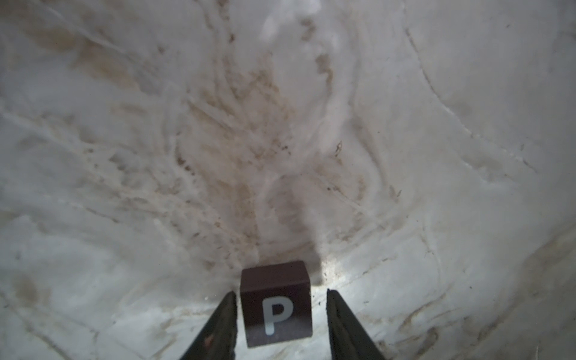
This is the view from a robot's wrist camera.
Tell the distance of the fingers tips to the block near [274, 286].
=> About 1.6 centimetres.
